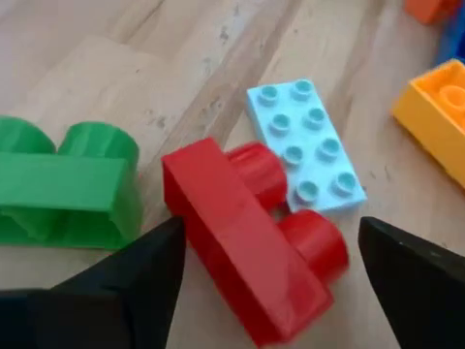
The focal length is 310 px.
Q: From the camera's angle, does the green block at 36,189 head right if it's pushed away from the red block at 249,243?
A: no
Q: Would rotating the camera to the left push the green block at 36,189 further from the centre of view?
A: no
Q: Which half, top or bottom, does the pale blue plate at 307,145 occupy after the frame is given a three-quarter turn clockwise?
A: top
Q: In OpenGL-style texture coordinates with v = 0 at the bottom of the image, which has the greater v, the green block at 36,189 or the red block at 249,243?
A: the green block
